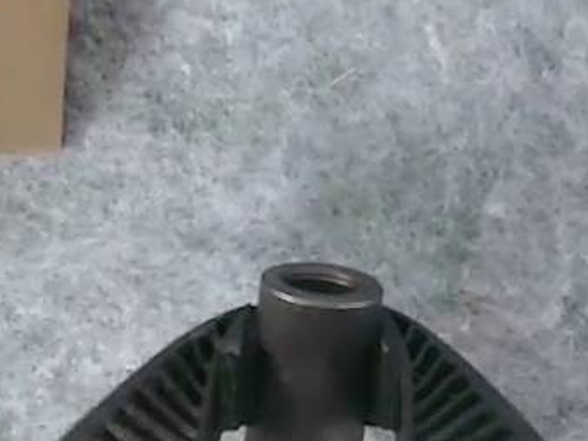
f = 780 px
Query: does the camera sit more than 0.066 m from the dark sleeve at (308, 396)
Answer yes or no.
Result: Yes
Query: Find the real distance, not the image one, between pixel (540, 300) and the dark sleeve at (308, 396). In meters, please. A rough figure will do.
Result: Approximately 0.05 m
Query: Say which is more distant from the camera: pixel (262, 395) or pixel (168, 149).
Result: Pixel (168, 149)
Query: How far is pixel (223, 415) from where the picture was taken, in meters? A rough figure will do.
Result: Approximately 0.11 m
Query: Report the point-to-point distance between pixel (262, 395) and pixel (223, 415). In meters, please. A rough figure will do.
Result: Approximately 0.01 m
Query: More than 0.065 m between the camera and pixel (149, 61)? Answer yes or no.
Result: Yes
